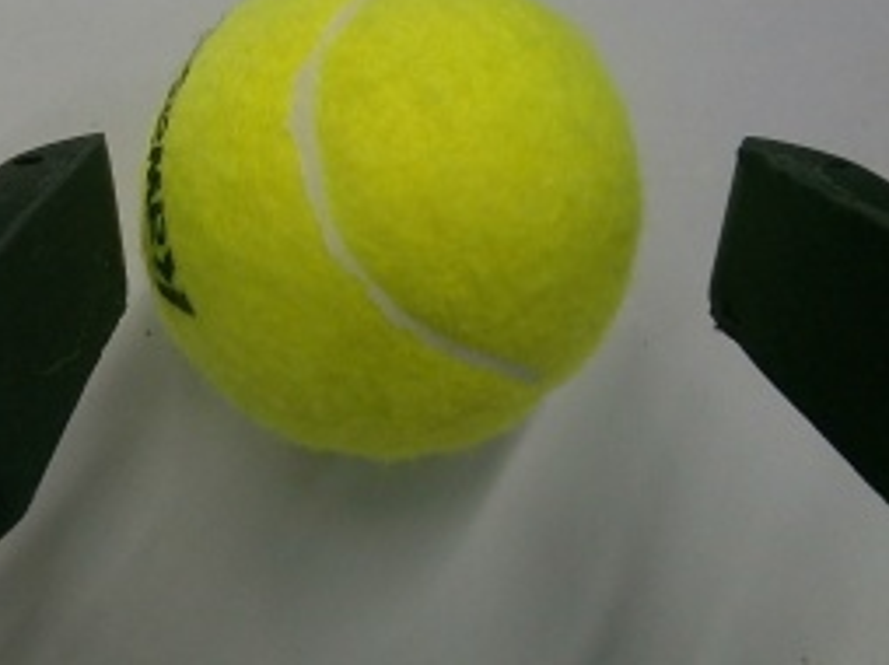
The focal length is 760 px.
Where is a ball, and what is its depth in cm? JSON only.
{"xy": [393, 197], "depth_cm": 7.6}
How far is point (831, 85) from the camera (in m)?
0.184
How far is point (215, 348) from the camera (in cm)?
8.8
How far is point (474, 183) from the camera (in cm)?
7.7
